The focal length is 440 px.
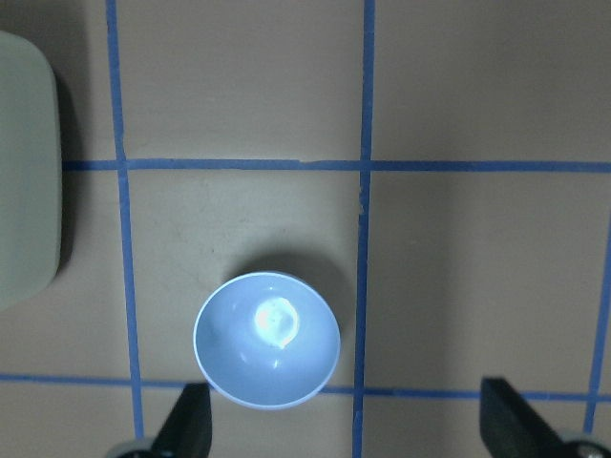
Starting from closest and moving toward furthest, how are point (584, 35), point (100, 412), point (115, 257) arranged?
point (584, 35), point (115, 257), point (100, 412)

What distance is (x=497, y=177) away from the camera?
40.9 centimetres

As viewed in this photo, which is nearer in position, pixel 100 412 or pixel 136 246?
pixel 136 246

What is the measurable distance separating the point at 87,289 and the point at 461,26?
1.434 ft

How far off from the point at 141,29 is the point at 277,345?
32.6 centimetres

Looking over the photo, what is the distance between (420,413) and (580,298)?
19.6 centimetres

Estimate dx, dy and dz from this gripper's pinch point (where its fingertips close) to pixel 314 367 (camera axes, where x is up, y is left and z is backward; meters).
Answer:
(-0.073, 0.006, -0.260)

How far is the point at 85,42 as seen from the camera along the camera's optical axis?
40.6 cm

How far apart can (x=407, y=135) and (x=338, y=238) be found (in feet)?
0.379

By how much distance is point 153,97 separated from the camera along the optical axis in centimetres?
41.3

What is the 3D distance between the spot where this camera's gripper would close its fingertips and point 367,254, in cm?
27.6

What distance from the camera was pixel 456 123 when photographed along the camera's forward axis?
0.403 metres

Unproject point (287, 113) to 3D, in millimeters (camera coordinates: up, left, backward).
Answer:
(109, 19, -409)

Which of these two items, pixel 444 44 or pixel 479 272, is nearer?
pixel 444 44

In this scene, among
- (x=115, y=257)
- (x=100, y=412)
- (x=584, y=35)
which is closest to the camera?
(x=584, y=35)

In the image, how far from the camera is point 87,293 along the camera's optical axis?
0.453m

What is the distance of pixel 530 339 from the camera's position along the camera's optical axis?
1.438 ft

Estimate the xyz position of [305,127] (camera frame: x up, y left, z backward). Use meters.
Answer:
(0.096, 0.002, -0.410)

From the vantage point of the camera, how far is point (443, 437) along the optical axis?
0.464 metres

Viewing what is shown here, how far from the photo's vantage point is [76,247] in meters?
0.444

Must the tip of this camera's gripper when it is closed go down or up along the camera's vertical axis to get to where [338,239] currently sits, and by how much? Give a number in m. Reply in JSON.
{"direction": "up", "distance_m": 0.050}

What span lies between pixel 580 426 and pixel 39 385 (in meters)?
0.574

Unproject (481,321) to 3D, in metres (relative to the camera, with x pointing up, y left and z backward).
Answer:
(-0.089, -0.171, -0.437)

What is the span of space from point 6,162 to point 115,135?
9.4 centimetres

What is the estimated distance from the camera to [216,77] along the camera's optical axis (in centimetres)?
40.6

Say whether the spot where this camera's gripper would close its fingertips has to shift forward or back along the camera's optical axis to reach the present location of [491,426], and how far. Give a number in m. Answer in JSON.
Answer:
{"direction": "back", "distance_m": 0.023}

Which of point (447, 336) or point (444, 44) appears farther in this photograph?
point (447, 336)
